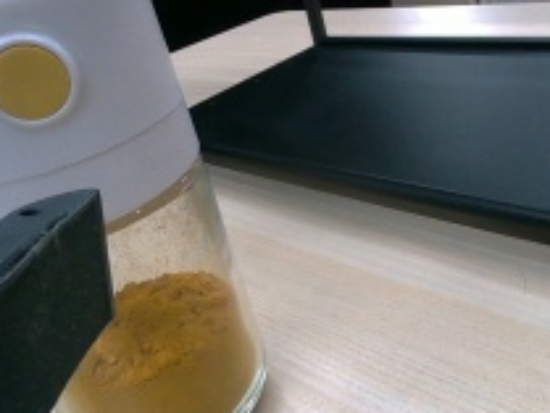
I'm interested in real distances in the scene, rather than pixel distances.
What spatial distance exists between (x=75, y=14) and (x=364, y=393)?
131mm

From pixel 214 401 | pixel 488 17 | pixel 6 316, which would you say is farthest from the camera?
pixel 488 17

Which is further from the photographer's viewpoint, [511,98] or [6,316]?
[511,98]

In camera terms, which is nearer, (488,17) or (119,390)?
(119,390)

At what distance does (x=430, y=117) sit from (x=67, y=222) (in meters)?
0.28

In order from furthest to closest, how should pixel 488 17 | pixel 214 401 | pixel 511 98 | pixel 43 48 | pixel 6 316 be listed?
1. pixel 488 17
2. pixel 511 98
3. pixel 214 401
4. pixel 43 48
5. pixel 6 316

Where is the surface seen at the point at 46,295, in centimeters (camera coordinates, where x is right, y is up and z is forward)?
(-2.9, -1.1, 7.6)

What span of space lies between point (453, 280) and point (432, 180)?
7.3cm

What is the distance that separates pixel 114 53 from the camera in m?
0.13

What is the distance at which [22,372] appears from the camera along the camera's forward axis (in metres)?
0.07

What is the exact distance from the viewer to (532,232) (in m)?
0.22

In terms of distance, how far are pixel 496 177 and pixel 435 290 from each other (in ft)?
0.27

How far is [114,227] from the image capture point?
13.8 centimetres

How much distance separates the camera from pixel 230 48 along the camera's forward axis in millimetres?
620

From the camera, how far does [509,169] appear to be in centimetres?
26.1

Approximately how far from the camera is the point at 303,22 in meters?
0.65

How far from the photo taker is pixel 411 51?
0.45 meters

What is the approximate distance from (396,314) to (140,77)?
0.12 meters

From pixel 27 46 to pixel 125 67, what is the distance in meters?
0.02

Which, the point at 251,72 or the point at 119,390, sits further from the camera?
the point at 251,72

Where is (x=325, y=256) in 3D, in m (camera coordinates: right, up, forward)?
(0.022, -0.021, 0.242)

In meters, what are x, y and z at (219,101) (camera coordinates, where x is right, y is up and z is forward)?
(-0.042, 0.083, 0.451)

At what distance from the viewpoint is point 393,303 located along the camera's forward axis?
20.7cm
